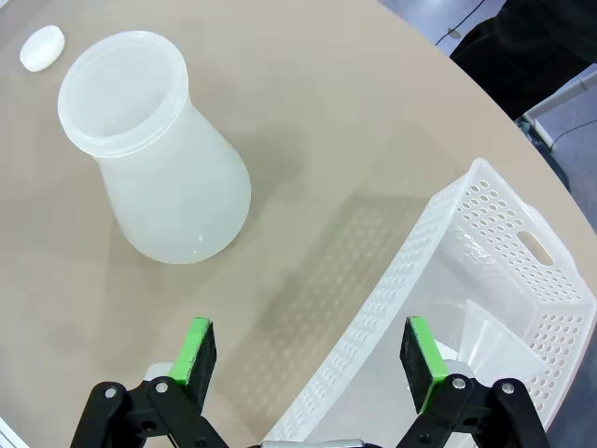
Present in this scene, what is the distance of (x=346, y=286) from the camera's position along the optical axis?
27.3 cm

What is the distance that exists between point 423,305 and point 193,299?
19.7 centimetres

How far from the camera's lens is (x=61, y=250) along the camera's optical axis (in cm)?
23.3

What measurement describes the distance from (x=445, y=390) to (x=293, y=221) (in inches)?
7.88

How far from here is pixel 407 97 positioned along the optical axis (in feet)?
1.008

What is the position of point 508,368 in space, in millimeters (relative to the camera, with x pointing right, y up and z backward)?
(224, -151, -293)

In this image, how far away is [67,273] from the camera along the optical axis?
0.763 feet

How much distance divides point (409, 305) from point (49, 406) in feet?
1.121

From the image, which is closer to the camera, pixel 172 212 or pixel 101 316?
pixel 172 212

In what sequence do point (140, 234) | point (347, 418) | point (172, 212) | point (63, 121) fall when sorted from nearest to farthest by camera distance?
point (63, 121) → point (172, 212) → point (140, 234) → point (347, 418)

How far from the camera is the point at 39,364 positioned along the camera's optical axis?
0.710 feet

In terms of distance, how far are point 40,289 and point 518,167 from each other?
19.65 inches

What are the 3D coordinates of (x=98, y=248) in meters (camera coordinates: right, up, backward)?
(-0.164, -0.017, -0.240)

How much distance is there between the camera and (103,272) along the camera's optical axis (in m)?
0.239

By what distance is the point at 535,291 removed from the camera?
30.2 cm

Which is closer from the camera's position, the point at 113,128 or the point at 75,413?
the point at 113,128

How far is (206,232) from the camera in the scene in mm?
221
